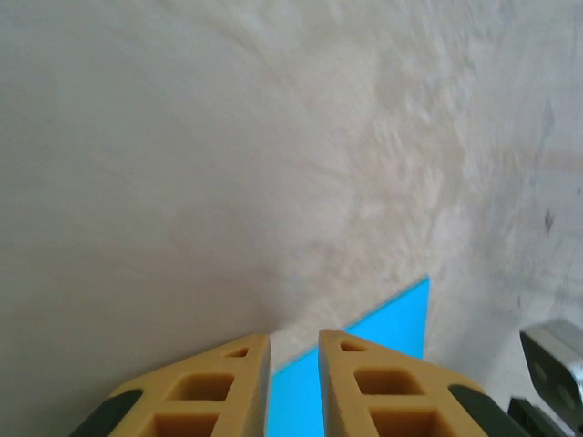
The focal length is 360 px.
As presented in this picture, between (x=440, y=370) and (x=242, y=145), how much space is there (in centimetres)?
6.2

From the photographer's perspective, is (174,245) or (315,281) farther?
(315,281)

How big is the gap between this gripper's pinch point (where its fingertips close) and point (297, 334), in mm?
10

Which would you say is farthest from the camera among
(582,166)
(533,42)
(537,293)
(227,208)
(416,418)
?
(582,166)

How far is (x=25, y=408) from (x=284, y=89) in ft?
0.26

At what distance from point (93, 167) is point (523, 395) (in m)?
0.44

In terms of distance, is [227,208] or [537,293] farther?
[537,293]

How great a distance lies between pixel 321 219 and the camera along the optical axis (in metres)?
0.10

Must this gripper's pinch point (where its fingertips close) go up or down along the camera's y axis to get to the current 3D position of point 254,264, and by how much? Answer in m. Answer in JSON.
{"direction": "up", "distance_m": 0.022}

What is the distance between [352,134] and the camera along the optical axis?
10.4 cm

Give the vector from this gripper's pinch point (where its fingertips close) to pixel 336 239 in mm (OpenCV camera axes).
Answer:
(14, -27, 14)

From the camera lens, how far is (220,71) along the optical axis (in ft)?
0.24

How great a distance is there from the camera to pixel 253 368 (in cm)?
7.1

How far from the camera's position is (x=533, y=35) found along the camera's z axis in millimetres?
187

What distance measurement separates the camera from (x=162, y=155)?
6.8cm

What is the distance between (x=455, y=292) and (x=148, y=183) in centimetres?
16.5

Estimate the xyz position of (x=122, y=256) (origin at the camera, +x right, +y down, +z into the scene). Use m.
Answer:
(-0.031, 0.008, 0.066)

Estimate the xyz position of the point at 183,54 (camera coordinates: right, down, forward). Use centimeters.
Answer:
(-2.0, -3.1, 6.7)

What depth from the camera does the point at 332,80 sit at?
0.309 ft

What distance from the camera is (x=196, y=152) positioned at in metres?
0.07

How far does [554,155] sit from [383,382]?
0.27 metres

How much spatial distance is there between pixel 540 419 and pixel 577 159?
23.5 centimetres

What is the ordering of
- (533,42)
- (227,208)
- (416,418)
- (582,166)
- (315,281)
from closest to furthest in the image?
1. (416,418)
2. (227,208)
3. (315,281)
4. (533,42)
5. (582,166)

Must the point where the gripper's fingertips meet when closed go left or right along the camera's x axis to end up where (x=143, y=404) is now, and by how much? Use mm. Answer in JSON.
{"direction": "left", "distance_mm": 25}

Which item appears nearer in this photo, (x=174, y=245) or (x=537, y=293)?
(x=174, y=245)

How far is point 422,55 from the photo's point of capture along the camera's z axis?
12.0 centimetres

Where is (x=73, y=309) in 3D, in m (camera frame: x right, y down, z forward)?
(-0.038, 0.017, 0.062)
